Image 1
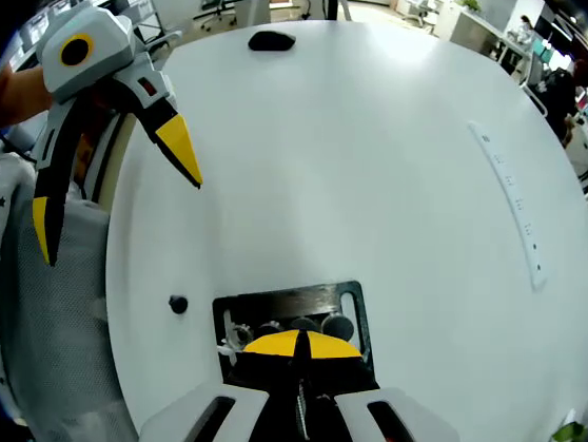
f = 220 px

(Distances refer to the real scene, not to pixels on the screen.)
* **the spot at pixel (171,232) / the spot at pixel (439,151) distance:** 35 centimeters
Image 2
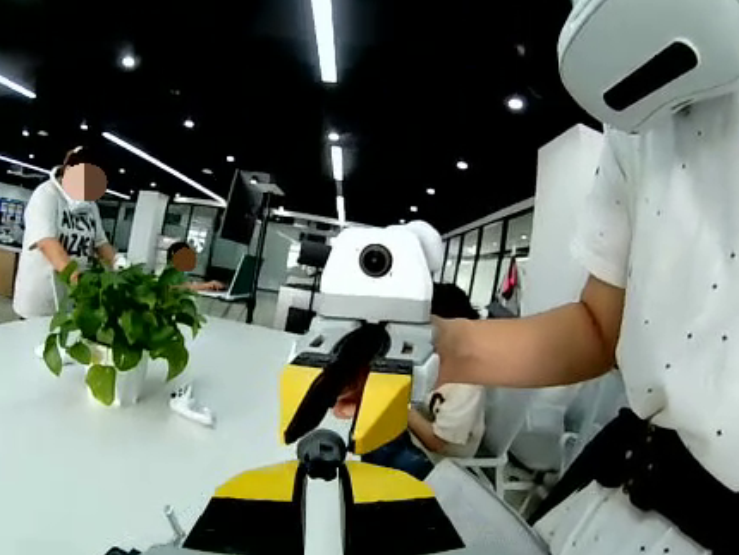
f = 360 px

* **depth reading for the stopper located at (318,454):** 11 centimeters
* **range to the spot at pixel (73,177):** 119 centimeters
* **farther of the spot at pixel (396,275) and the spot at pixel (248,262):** the spot at pixel (248,262)
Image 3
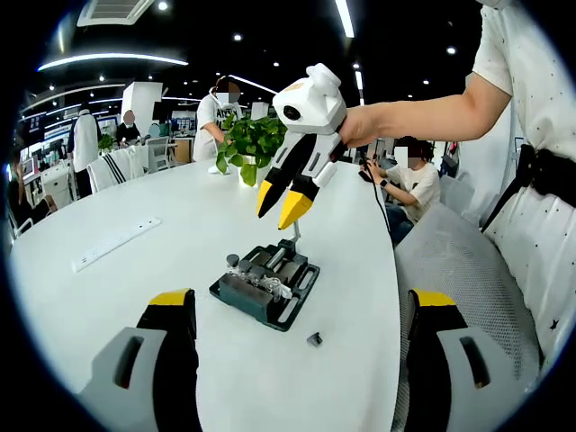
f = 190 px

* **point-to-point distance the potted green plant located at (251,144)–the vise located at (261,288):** 56 centimeters
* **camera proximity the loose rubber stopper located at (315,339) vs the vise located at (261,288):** the loose rubber stopper
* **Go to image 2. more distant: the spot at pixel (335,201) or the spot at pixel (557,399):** the spot at pixel (335,201)
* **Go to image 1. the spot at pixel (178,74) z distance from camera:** 35 centimeters
